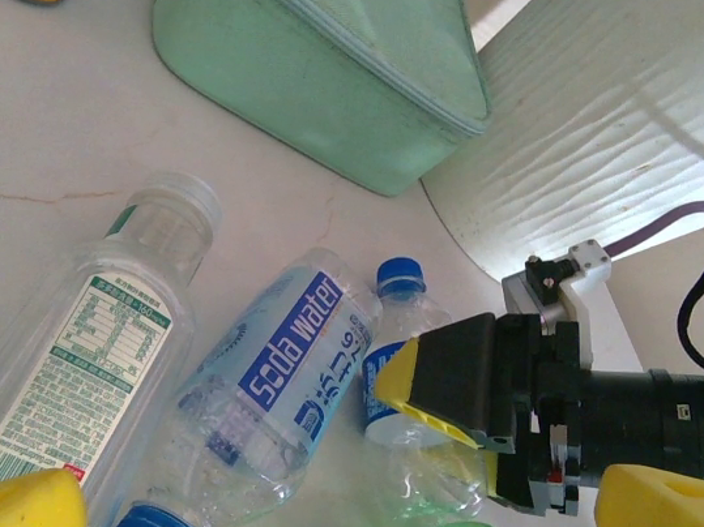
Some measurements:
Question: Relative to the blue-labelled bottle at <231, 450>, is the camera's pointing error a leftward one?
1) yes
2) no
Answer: 2

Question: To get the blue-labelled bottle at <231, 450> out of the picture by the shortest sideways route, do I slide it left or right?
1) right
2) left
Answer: 2

